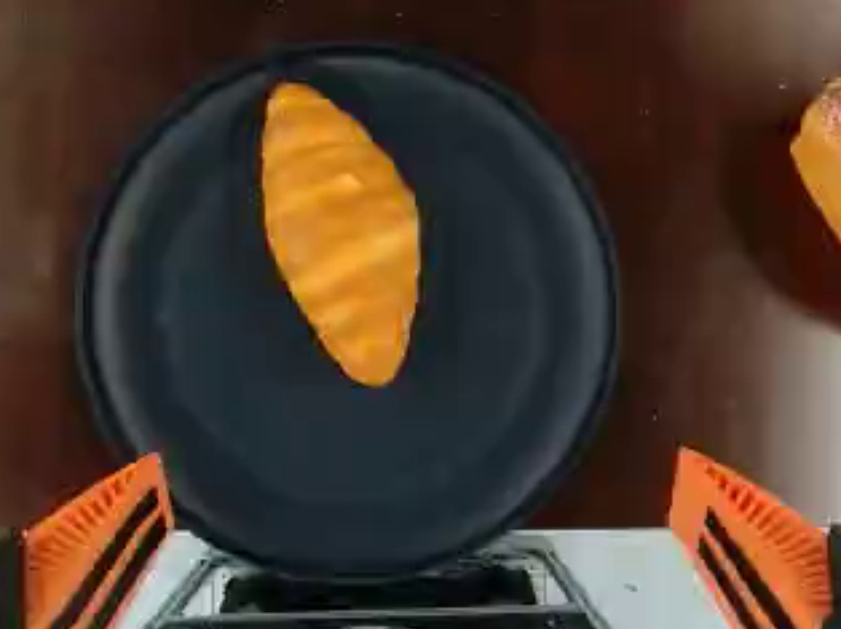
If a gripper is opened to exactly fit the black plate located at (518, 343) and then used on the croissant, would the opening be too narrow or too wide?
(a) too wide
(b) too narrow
a
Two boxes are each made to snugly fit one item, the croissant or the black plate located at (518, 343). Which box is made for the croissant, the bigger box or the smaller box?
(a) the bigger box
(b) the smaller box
b
